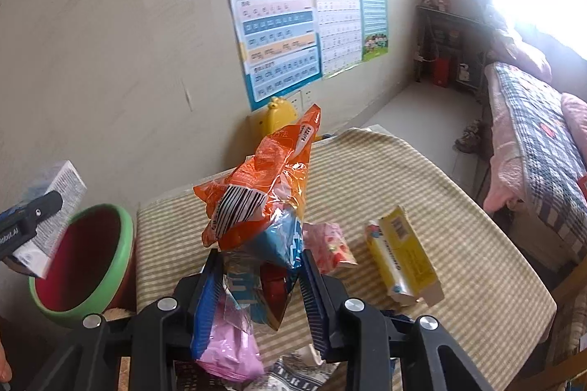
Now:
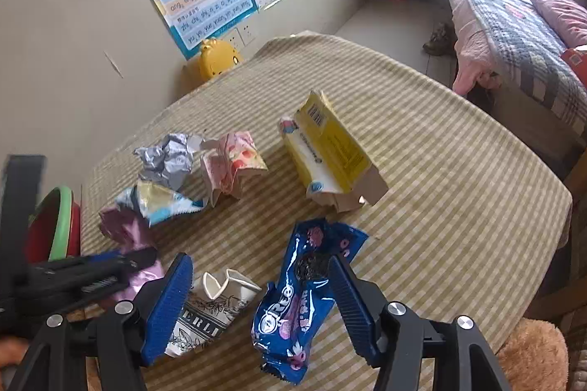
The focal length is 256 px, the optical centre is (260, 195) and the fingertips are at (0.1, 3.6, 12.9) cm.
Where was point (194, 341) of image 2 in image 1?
out of view
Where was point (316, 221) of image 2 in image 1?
[387, 312]
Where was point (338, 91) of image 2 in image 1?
[406, 201]
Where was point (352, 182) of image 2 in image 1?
[420, 289]
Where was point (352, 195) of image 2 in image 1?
[416, 297]
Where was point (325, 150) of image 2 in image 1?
[402, 259]
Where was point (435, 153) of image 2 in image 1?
[469, 268]
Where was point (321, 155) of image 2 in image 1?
[399, 263]
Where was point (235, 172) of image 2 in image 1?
[337, 264]
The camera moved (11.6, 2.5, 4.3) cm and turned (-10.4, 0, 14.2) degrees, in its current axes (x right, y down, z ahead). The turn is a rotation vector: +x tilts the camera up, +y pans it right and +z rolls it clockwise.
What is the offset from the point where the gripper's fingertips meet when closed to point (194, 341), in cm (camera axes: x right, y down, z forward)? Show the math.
In image 1: out of view, so can't triangulate
Depth ≈ 16.2 cm
Right of the camera ≈ -4.9 cm
Down from the camera ≈ 10.9 cm
From the fingertips = (right, down, depth) - fingertips = (-4.9, 10.9, 16.2) - (0.1, 3.6, 12.9) = (-5.0, 7.3, 3.3) cm
Would closing now pinch that exact spot? no
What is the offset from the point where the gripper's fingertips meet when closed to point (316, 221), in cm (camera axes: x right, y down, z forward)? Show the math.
In image 1: (387, 312)
Lens distortion: too large to triangulate
Depth ≈ 20.5 cm
Right of the camera ≈ 4.6 cm
Down from the camera ≈ 2.2 cm
From the fingertips = (right, down, depth) - fingertips = (4.6, 2.2, 20.5) - (0.1, 3.6, 12.9) = (4.5, -1.4, 7.6) cm
Would closing now pinch that exact spot? no
